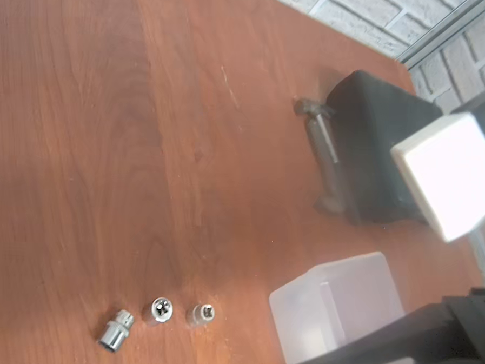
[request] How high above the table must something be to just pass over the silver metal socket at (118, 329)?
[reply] roughly 0.6 inches
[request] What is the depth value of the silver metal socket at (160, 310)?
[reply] roughly 10.8 inches
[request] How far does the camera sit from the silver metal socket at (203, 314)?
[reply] roughly 11.3 inches
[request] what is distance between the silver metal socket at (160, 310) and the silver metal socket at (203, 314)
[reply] roughly 1.3 inches
